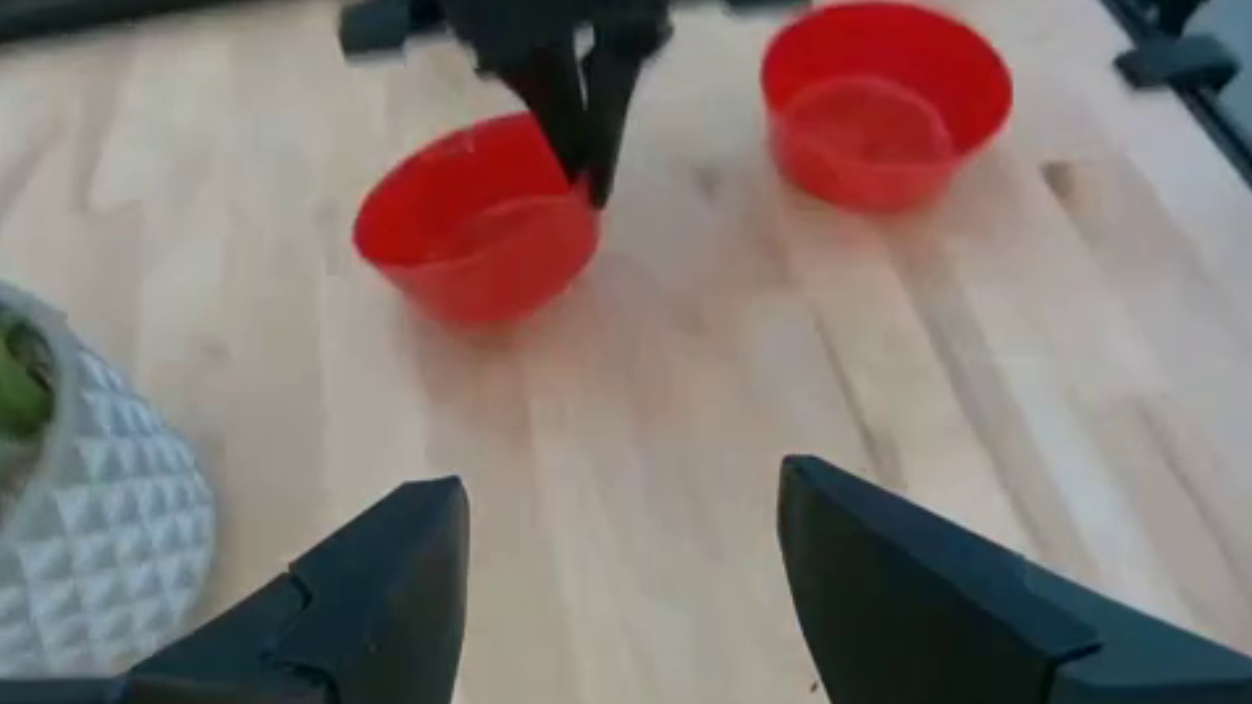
From this view, does the red mini bowl at (x=888, y=90) appear wider than 3.4 inches?
(a) Yes (b) No
a
Which horizontal direction should the red mini bowl at (x=888, y=90) be moved so that it is in the centre of the image, not off to one side?
(a) right (b) left
b
